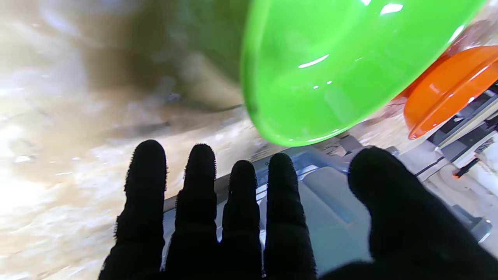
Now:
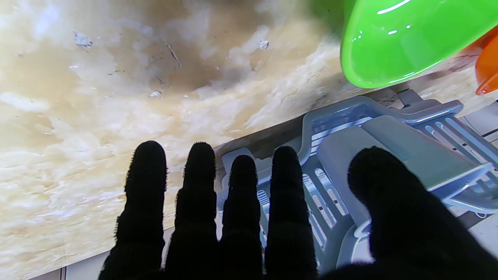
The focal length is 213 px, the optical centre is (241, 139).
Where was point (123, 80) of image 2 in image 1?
out of view
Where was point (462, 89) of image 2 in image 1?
[397, 132]
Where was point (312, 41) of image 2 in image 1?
[235, 95]
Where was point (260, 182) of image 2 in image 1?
hidden
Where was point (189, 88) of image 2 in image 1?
[82, 149]
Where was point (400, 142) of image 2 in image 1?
[339, 199]
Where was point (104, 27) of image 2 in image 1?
out of view
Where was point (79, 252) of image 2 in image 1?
out of view
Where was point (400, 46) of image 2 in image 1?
[325, 101]
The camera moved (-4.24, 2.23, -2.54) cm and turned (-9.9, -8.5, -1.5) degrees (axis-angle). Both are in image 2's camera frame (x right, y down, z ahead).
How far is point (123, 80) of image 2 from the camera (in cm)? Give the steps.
In image 1: out of view, so can't triangulate
Estimated depth ≈ 15.9 cm
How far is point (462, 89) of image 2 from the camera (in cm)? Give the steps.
In image 1: (397, 132)
Lens distortion: too large to triangulate
Estimated depth ≈ 46.1 cm
